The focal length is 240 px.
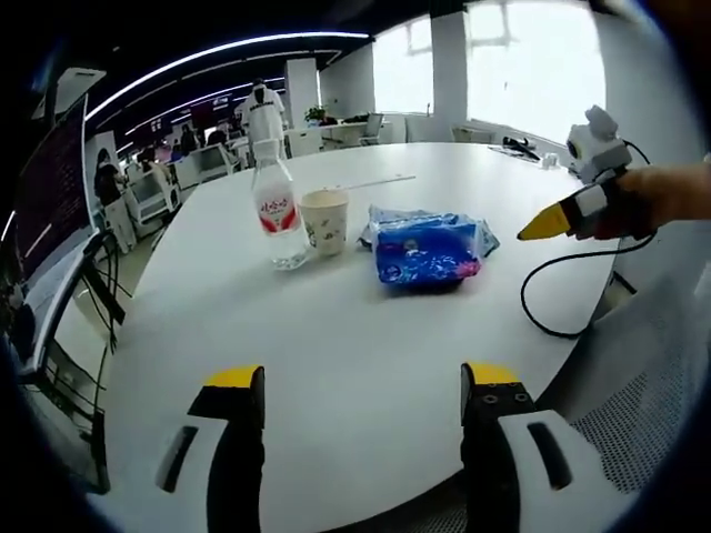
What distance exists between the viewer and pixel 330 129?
10.758 ft

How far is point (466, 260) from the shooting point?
270mm

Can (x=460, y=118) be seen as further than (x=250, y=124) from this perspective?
Yes

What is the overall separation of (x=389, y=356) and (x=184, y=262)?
405 mm

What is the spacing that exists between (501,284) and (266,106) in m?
2.82

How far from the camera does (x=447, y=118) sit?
2.72 m

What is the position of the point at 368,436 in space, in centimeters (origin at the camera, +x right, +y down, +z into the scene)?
(0.4, 13.6, 14.8)

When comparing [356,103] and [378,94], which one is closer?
[378,94]

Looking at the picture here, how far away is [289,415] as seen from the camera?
162 mm

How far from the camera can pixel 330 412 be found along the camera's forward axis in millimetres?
167

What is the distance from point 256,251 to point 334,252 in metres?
0.14

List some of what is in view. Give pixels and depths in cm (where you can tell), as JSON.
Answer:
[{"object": "pale blue flat packet", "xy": [486, 237], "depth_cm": 33.5}, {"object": "paper cup", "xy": [326, 220], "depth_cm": 30.1}, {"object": "blue snack bag", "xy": [426, 250], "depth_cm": 28.5}, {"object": "round white table", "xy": [333, 333], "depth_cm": 23.4}, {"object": "thin stick", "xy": [378, 182], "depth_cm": 60.9}, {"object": "black cable", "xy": [522, 297]}]

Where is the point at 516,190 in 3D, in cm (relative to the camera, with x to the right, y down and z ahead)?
(47.1, -22.7, 58.4)

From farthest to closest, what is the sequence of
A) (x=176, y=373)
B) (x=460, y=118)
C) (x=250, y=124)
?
(x=460, y=118) > (x=250, y=124) > (x=176, y=373)

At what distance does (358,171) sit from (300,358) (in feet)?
2.09

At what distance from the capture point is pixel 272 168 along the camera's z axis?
244mm

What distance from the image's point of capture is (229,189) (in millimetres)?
705

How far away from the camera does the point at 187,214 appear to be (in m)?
0.56
